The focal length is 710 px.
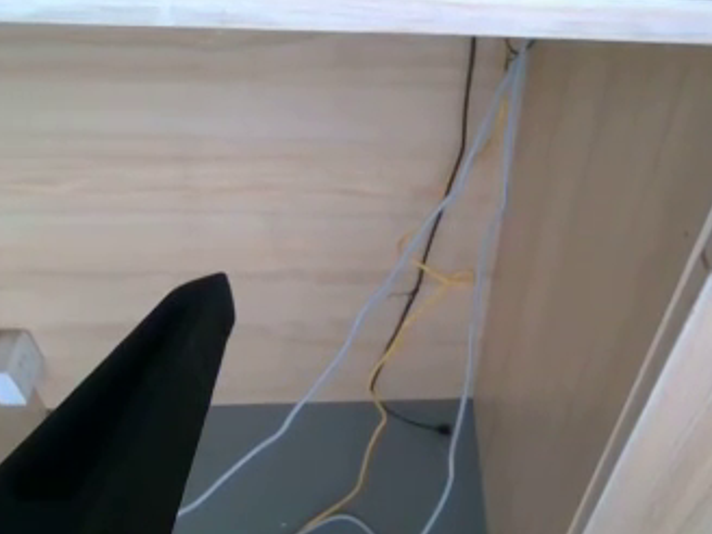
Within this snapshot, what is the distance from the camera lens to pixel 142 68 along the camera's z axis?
0.864 m

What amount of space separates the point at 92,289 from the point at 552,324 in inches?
27.58

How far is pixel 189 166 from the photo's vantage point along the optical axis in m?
0.949

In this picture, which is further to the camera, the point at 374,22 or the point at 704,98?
the point at 704,98

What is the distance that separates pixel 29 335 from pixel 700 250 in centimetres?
104.5

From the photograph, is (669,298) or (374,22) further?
(669,298)

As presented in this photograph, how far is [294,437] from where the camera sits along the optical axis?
123.2 cm

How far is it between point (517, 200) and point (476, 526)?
0.546m

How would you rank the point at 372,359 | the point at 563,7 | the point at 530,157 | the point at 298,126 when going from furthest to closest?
1. the point at 372,359
2. the point at 298,126
3. the point at 530,157
4. the point at 563,7

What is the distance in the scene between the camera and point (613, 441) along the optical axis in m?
0.512

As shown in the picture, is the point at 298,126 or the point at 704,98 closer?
the point at 704,98

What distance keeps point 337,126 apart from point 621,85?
44.2 cm

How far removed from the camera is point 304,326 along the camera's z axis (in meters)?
1.146

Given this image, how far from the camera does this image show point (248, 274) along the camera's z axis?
1076mm

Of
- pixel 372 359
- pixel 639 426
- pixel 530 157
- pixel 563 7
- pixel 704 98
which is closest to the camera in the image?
pixel 563 7

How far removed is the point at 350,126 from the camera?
35.37 inches

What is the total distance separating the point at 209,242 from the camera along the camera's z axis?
3.392 ft

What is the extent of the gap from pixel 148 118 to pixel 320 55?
0.220 meters

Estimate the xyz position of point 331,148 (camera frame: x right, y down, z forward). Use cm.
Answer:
(-2.7, -14.2, 92.2)

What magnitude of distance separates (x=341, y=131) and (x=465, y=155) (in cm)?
15.3

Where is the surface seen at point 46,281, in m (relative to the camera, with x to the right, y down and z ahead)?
(-0.429, 0.024, 1.095)

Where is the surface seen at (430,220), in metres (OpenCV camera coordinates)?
(0.103, -0.060, 0.978)

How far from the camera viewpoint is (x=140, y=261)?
1066 mm
